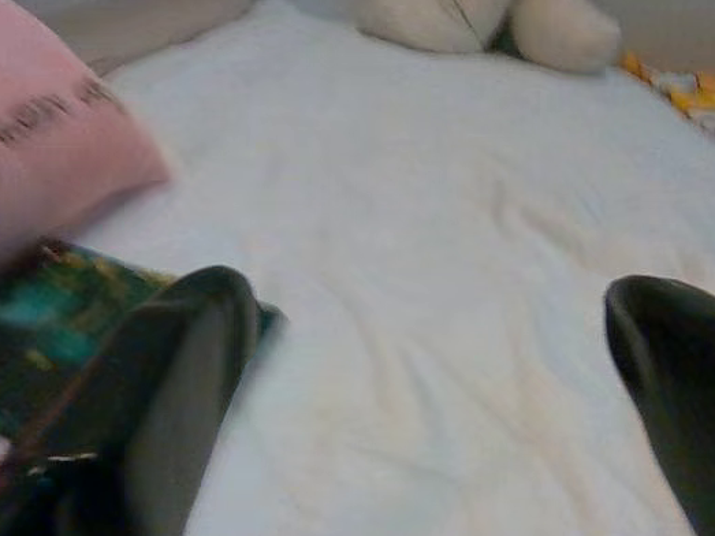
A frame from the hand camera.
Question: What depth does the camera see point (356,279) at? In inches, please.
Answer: ~14.8 inches

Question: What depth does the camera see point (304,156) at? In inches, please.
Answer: ~20.8 inches

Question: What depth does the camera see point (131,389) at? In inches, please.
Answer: ~2.5 inches

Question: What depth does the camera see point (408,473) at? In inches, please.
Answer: ~10.2 inches

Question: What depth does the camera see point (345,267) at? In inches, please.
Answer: ~15.3 inches

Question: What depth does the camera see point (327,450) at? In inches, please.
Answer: ~10.4 inches

